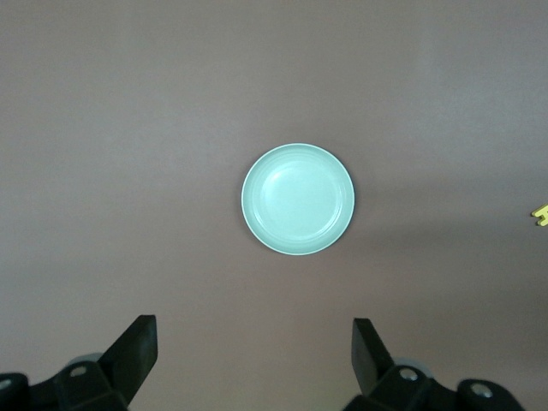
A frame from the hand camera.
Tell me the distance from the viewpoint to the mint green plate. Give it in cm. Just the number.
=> 61.0
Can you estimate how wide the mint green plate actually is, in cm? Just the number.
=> 20.2
